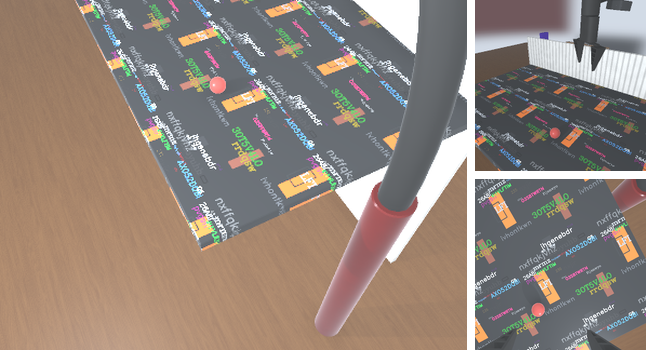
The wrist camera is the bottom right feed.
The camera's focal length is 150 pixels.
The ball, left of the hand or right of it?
left

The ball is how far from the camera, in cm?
42.0

